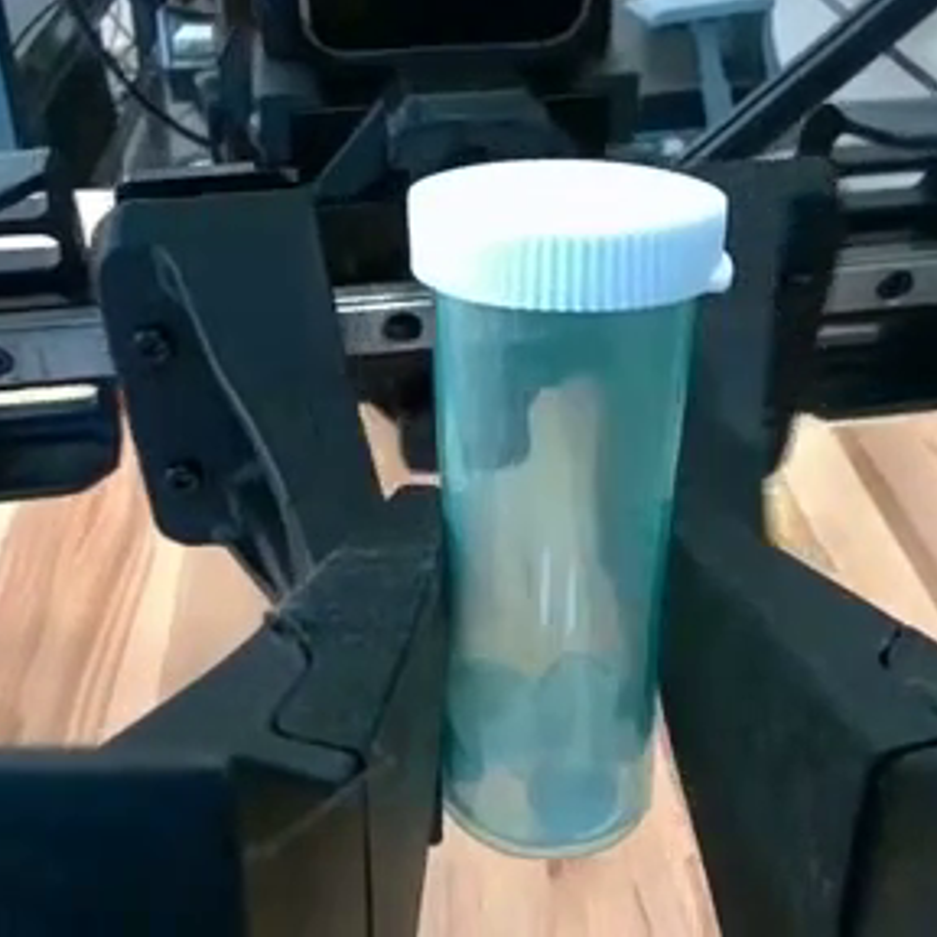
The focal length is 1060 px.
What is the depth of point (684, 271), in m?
0.08
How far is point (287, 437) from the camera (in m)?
0.13
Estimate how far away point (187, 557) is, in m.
0.43
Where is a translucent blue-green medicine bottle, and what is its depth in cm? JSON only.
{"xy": [567, 248], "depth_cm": 8.1}
